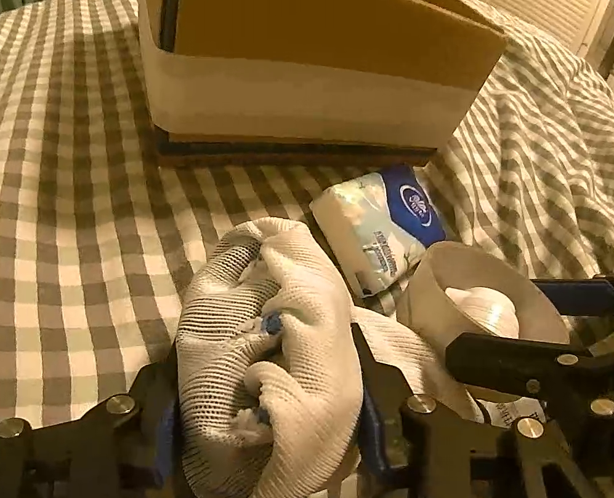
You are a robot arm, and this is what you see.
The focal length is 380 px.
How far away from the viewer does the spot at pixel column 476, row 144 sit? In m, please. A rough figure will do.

The camera is 0.26 meters from the spot at pixel column 476, row 144.

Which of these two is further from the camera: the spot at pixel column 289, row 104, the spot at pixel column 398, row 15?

Probably the spot at pixel column 289, row 104.

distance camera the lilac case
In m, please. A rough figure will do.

I don't see a lilac case.

